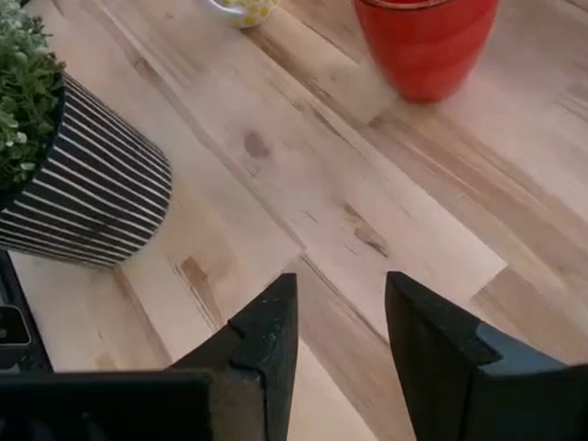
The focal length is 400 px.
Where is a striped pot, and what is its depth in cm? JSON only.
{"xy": [83, 216], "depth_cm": 27.5}
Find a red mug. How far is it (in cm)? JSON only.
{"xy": [426, 36], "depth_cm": 22.9}
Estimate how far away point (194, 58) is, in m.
0.40
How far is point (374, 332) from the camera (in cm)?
26.0
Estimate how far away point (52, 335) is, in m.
0.34
